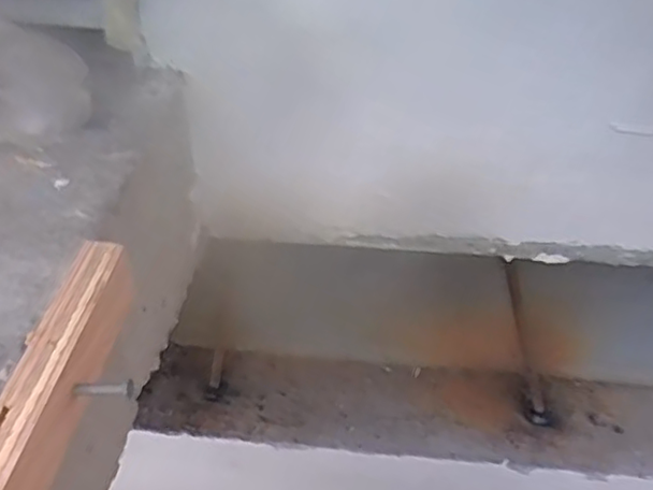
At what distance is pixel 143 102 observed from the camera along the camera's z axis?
1.331 ft

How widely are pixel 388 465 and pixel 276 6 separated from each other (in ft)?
1.620

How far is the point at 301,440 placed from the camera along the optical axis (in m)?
0.711

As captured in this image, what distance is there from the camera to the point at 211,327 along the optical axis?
0.787 m

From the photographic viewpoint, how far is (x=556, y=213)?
1.596 feet

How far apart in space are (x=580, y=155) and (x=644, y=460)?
1.310 feet

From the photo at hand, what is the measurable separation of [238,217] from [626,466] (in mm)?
478

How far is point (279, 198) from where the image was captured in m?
0.499

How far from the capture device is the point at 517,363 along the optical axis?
76.9cm

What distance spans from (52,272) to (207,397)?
1.535ft

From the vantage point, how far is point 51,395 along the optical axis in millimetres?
260

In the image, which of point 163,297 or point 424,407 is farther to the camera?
point 424,407

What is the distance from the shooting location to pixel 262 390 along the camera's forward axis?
0.752 meters

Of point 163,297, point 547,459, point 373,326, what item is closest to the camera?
point 163,297

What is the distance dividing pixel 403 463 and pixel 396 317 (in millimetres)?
152

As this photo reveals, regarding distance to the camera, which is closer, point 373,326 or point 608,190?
point 608,190

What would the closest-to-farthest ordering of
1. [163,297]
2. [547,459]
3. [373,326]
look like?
[163,297]
[547,459]
[373,326]

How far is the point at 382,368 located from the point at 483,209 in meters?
0.343

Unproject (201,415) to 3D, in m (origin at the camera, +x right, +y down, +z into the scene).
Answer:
(-0.133, 0.182, 0.733)

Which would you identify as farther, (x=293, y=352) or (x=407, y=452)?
(x=293, y=352)

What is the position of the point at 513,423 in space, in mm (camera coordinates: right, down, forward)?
(198, 189, 725)

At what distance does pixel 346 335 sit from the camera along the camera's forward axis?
775mm

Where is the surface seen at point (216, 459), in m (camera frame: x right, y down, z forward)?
(-0.118, 0.229, 0.736)
